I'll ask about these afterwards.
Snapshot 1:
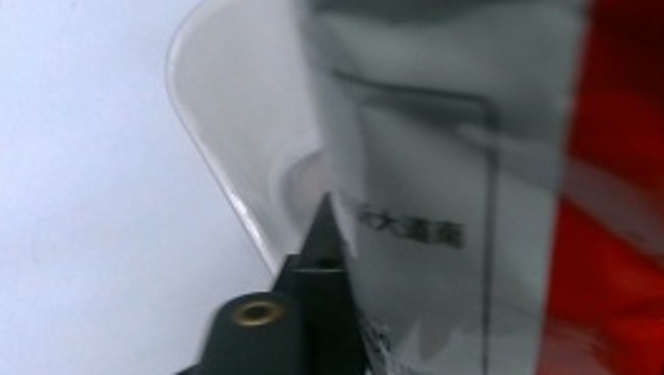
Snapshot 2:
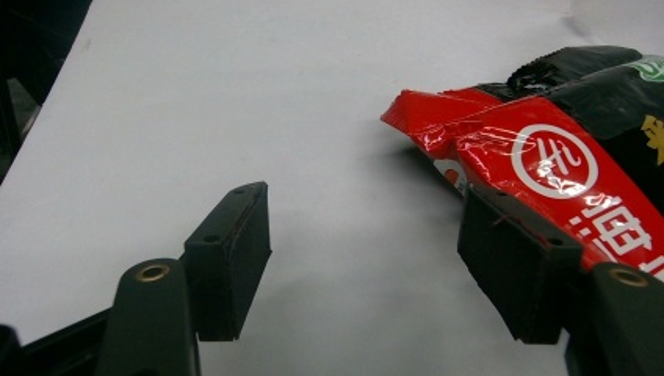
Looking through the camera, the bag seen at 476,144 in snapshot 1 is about 4.9 cm away.
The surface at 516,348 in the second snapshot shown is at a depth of 10.8 cm.
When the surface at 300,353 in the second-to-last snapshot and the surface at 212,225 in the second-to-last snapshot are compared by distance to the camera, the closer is the surface at 300,353 in the second-to-last snapshot.
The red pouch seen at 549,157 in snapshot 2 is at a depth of 11.0 cm.
